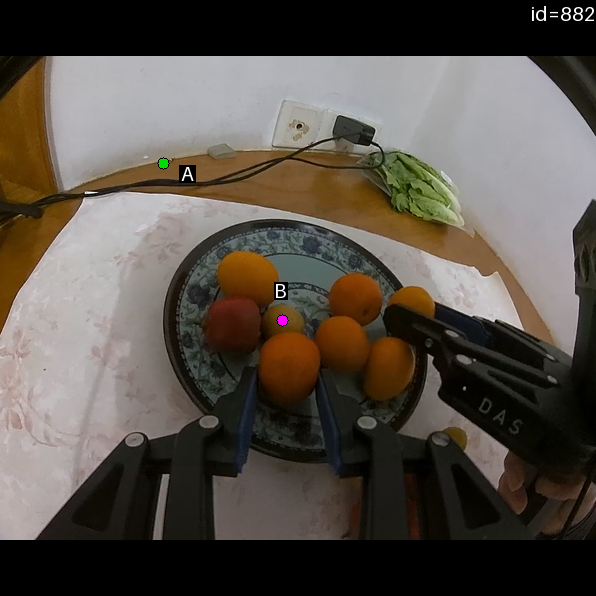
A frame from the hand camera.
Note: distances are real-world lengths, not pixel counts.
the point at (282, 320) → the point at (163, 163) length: 29.3 centimetres
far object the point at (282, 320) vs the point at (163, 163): The point at (163, 163)
